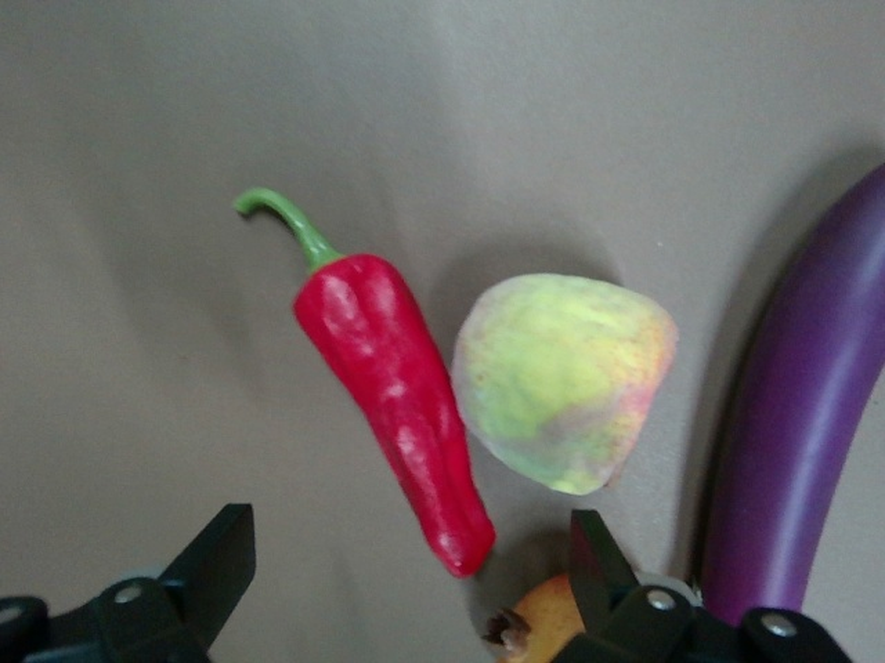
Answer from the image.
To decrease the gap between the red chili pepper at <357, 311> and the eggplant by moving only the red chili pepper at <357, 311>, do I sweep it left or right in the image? right
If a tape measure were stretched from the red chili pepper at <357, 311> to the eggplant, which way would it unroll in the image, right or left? right
